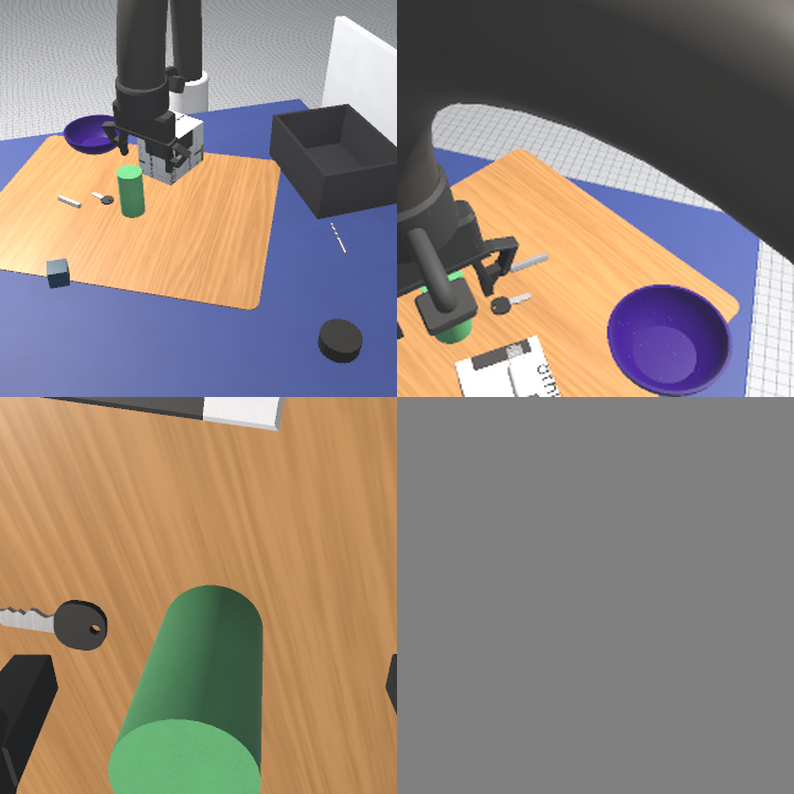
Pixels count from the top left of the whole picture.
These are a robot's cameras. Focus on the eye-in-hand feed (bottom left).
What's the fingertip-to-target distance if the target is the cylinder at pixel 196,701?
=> 0.017 m.
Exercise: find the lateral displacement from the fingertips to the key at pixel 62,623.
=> Left: 0.059 m.
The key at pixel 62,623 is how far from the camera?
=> 0.186 m.
